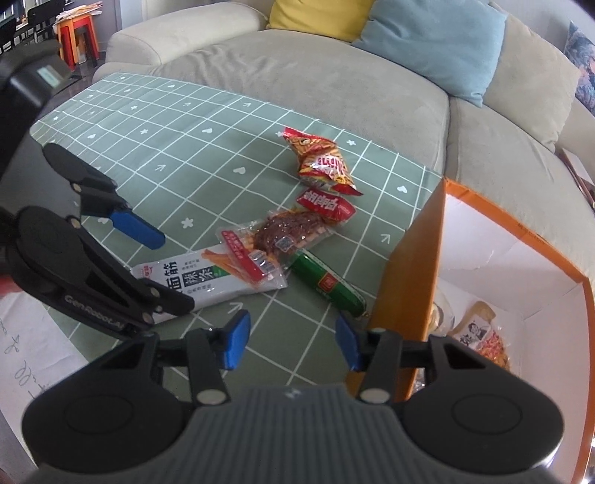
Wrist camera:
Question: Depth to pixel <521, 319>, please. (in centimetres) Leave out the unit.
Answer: 25.2

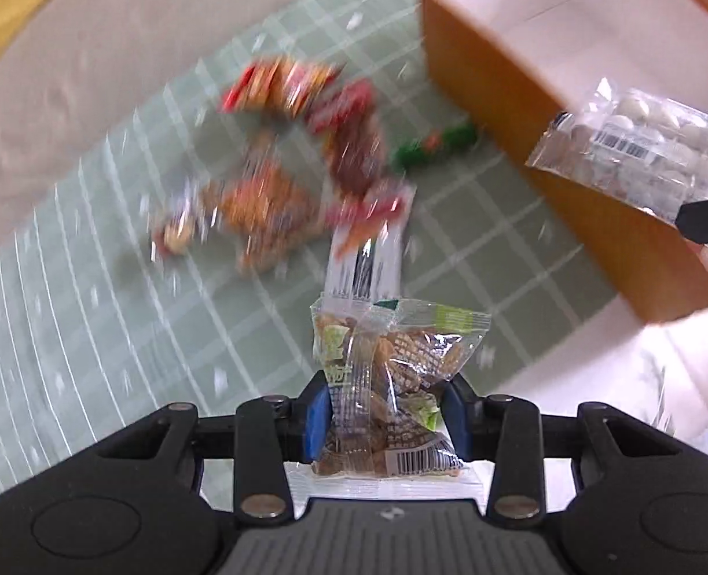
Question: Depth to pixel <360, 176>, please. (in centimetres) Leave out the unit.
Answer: 33.1

